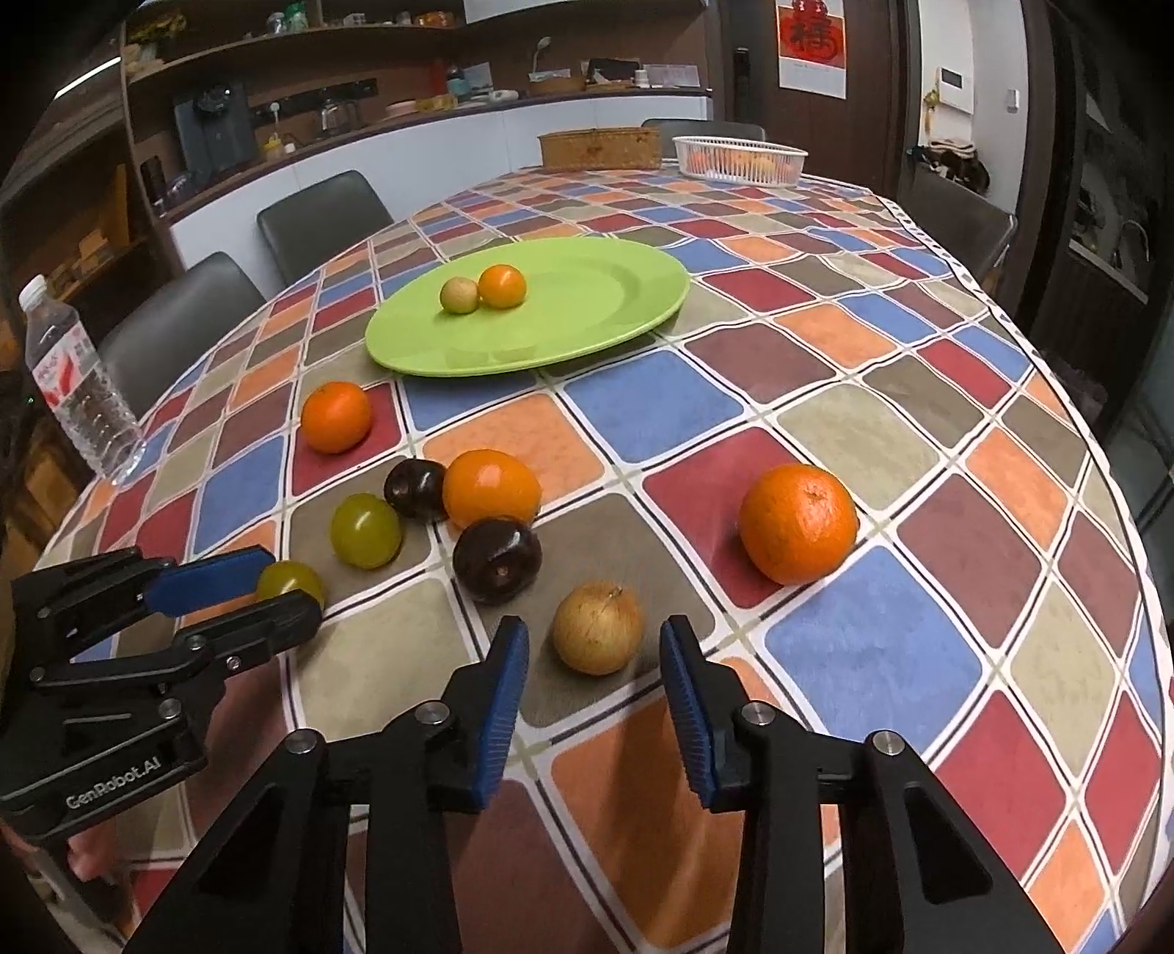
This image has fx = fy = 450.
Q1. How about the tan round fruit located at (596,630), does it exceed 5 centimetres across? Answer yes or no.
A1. no

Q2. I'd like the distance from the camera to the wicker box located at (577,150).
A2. The wicker box located at (577,150) sits about 74.5 centimetres away.

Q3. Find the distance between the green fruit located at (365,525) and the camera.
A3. Somewhere near 15.0 centimetres.

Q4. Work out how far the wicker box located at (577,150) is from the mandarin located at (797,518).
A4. 98.4 centimetres

